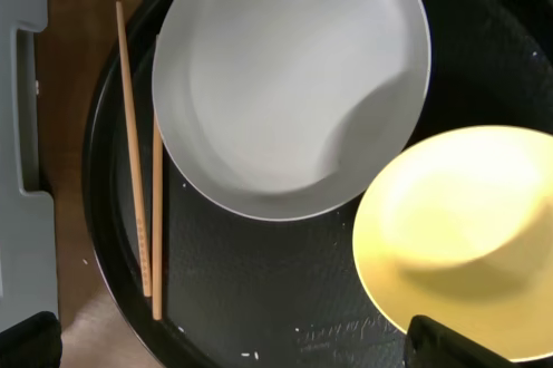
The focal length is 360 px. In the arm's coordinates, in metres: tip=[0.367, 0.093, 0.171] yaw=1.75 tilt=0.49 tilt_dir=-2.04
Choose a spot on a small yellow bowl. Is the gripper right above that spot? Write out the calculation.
Small yellow bowl: at (473, 226)
Going straight down, the gripper lands at: (329, 219)
Offset right in the image ≈ 0.085 m
Offset up in the image ≈ 0.003 m
Image right, in the arm's axes = (cos(yaw), sin(yaw)) = (cos(1.75), sin(1.75)) = (-0.178, 0.984)
Image up, in the arm's axes = (-sin(yaw), cos(yaw)) = (-0.984, -0.178)
Move = offset right * image right + offset up * image up = 0.085 * (-0.178, 0.984) + 0.003 * (-0.984, -0.178) = (-0.018, 0.083) m
Goal = tip + move = (0.367, 0.093) + (-0.018, 0.083) = (0.349, 0.176) m
Length of the move = sqrt((-0.018)^2 + 0.083^2) = 0.085 m
Lined up (within 0.02 m)? 0.085 >= 0.02, so no
